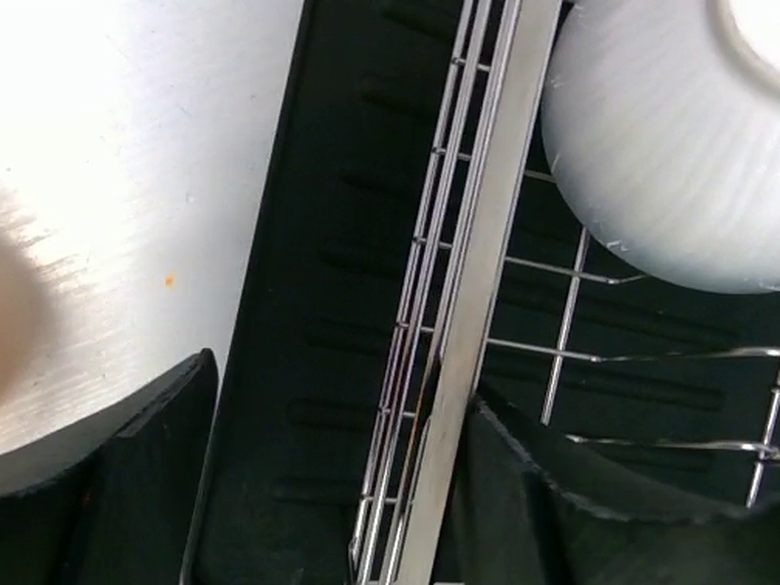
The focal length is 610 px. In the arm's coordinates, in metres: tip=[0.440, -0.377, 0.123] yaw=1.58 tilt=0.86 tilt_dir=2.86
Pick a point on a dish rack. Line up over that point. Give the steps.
Dish rack: at (516, 0)
Spot straight below the gripper: (277, 337)
Offset right in the picture: about 0.027 m
Offset up in the picture: about 0.077 m
Picture right, in the arm's axes = (cos(yaw), sin(yaw)) = (cos(1.58), sin(1.58)) = (-0.009, 1.000)
Picture up, in the arm's axes = (-sin(yaw), cos(yaw)) = (-1.000, -0.009)
Move = offset right * picture right + offset up * picture up = 0.027 * (-0.009, 1.000) + 0.077 * (-1.000, -0.009) = (-0.077, 0.026) m
Goal = tip + move = (0.440, -0.377) + (-0.077, 0.026) = (0.363, -0.351) m
Distance to move = sqrt((-0.077)^2 + 0.026^2) = 0.081 m
Lined up before the move (within 0.02 m)? 0.081 >= 0.02, so no
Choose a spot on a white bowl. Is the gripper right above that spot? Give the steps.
White bowl: at (695, 101)
Spot straight below the gripper: (277, 337)
Offset right in the picture: about 0.083 m
Offset up in the picture: about 0.065 m
Picture right, in the arm's axes = (cos(yaw), sin(yaw)) = (cos(1.58), sin(1.58)) = (-0.009, 1.000)
Picture up, in the arm's axes = (-sin(yaw), cos(yaw)) = (-1.000, -0.009)
Move = offset right * picture right + offset up * picture up = 0.083 * (-0.009, 1.000) + 0.065 * (-1.000, -0.009) = (-0.066, 0.082) m
Goal = tip + move = (0.440, -0.377) + (-0.066, 0.082) = (0.374, -0.295) m
Distance to move = sqrt((-0.066)^2 + 0.082^2) = 0.105 m
Lined up (within 0.02 m)? 0.105 >= 0.02, so no
